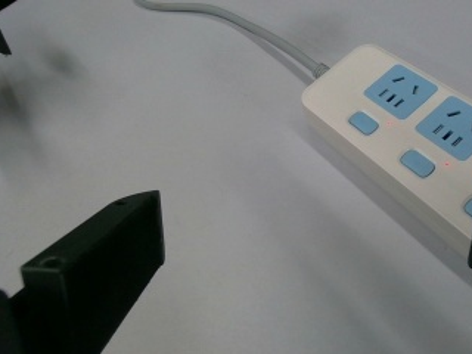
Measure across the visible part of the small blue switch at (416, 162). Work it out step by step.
True size ≈ 1.7 cm
Endpoints: (406, 154), (430, 173)
Size in the image = √((430 − 406)² + (173 − 154)²) = 31 px
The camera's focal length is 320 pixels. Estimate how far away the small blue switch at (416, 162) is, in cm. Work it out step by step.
Depth = focal length × true size / size in the image = 320 × 1.7 / 31 = 17.5 cm
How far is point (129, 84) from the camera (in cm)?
31.4
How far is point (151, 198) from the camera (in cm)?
8.6
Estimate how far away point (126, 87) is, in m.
0.31
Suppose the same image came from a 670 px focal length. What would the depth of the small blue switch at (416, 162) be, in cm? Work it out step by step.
Depth = focal length × true size / size in the image = 670 × 1.7 / 31 = 36.7 cm
